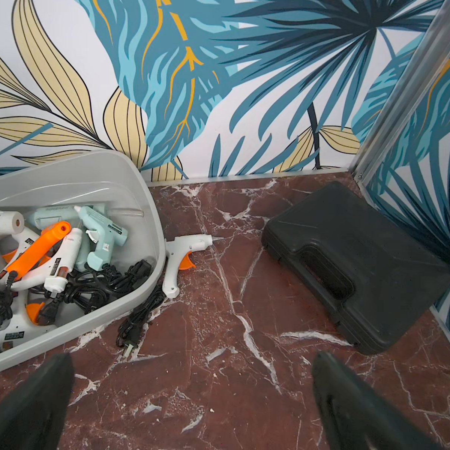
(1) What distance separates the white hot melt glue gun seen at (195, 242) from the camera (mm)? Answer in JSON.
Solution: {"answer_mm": 473}
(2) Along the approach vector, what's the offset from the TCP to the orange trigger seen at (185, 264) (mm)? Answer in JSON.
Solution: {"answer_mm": 317}
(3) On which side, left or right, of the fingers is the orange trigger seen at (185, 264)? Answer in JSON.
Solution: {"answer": "left"}
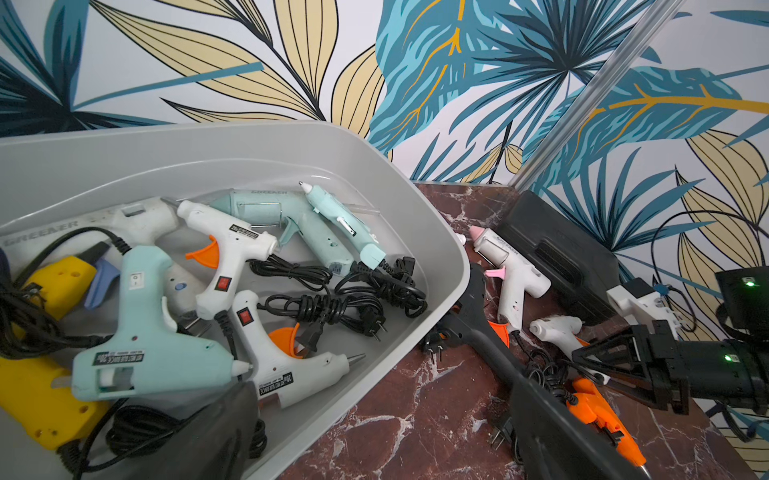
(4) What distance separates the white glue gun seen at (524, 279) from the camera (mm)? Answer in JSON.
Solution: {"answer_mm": 461}
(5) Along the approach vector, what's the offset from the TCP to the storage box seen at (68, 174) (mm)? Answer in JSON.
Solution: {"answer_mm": 194}
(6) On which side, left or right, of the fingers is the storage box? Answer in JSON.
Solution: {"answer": "left"}
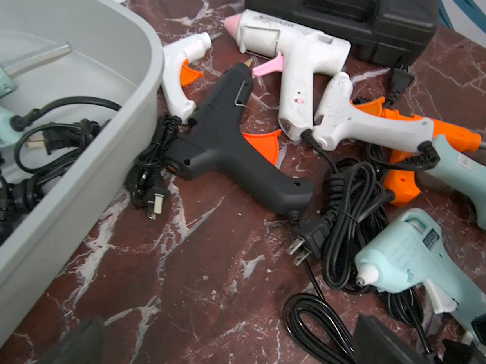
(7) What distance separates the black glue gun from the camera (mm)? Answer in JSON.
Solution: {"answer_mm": 249}
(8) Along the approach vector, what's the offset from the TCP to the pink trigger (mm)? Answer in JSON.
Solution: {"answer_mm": 278}
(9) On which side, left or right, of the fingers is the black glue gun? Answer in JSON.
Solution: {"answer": "left"}
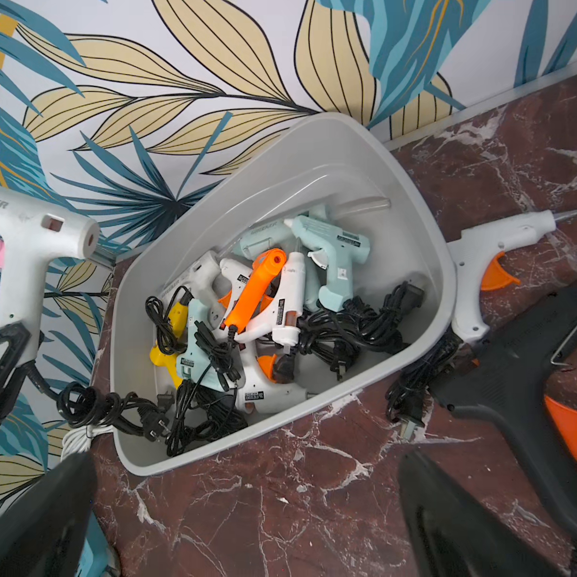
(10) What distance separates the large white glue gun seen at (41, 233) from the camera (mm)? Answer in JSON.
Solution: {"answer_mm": 298}
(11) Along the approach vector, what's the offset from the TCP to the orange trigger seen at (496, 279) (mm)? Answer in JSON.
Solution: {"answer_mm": 224}
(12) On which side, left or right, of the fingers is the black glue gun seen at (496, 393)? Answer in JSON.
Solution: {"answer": "right"}
